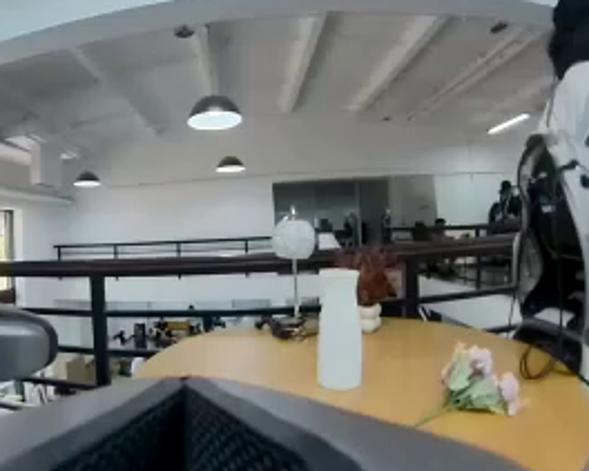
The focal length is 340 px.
Depth of the surface at (197, 41) from the viewer (m)? Leave out the unit.

3.49

How far is the surface at (219, 63) from where the picture was taken (m)? Leave out the unit.

4.50

Is the surface at (192, 72) at a shallower depth than the surface at (427, 206)? True or false?

true

How far is the surface at (387, 123) from where the picture was taken (m)? Leave out the unit.

6.81

Give me the range from the camera to the surface at (76, 101). [m] Leave out the unit.

4.20

camera to the surface at (331, 150) distance pls
[m] Leave out the unit.

6.55

